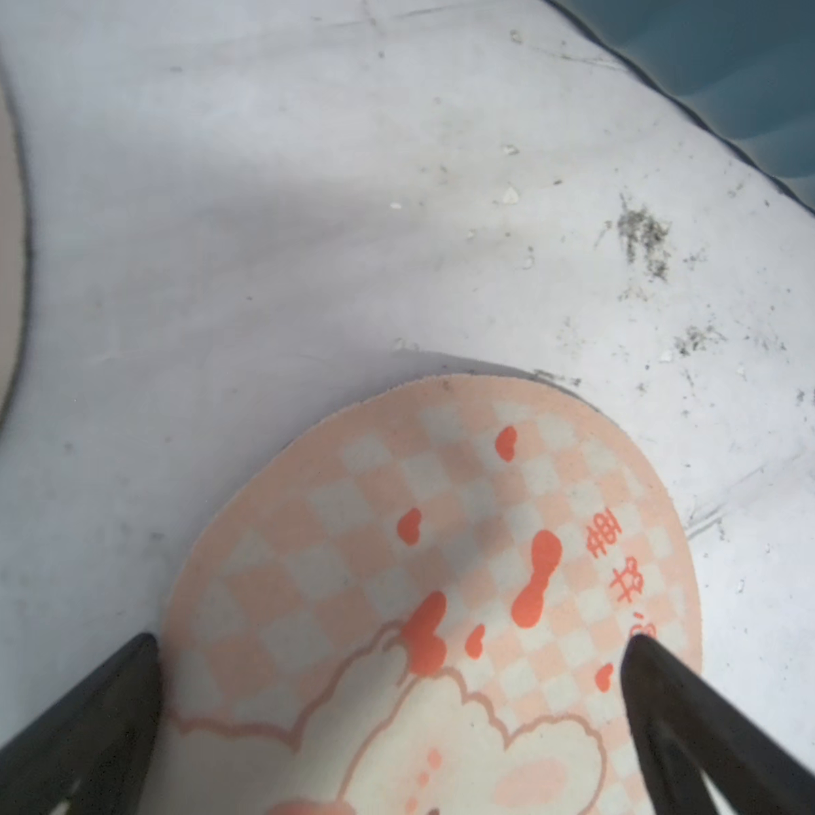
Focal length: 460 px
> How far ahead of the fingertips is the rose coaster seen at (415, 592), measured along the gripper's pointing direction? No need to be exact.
About 10mm.
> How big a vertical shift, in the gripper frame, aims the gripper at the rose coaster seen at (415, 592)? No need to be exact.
Estimate: 7mm up.
